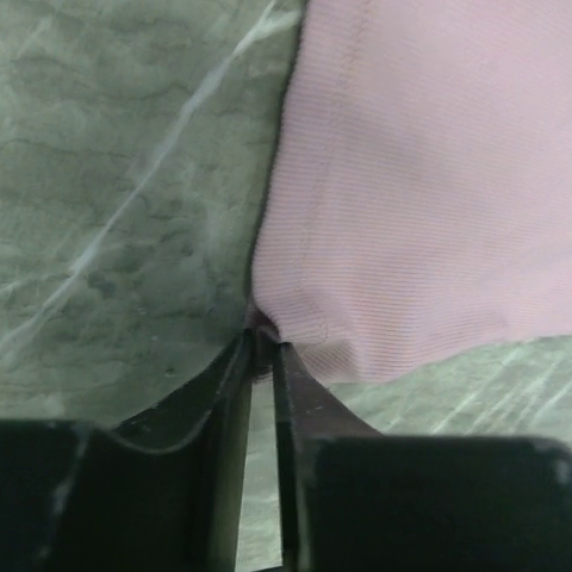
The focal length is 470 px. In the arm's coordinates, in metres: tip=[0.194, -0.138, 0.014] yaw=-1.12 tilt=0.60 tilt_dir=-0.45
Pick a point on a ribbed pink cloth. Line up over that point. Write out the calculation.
Ribbed pink cloth: at (466, 196)
Where the gripper would land: (255, 335)
Offset right in the picture ≈ 0.083 m
Offset up in the picture ≈ 0.036 m
Picture right, in the arm's axes = (cos(yaw), sin(yaw)) = (cos(-1.12), sin(-1.12)) = (0.436, -0.900)
Picture up, in the arm's axes = (-sin(yaw), cos(yaw)) = (0.900, 0.436)
Move = offset right · picture right + offset up · picture up = 0.083 · (0.436, -0.900) + 0.036 · (0.900, 0.436) = (0.069, -0.059) m
New position = tip + move = (0.194, -0.138) + (0.069, -0.059) = (0.263, -0.197) m
Distance to move = √(0.069² + (-0.059)²) = 0.091 m
Lined up to begin with (within 0.02 m)? 0.091 ≥ 0.02, so no
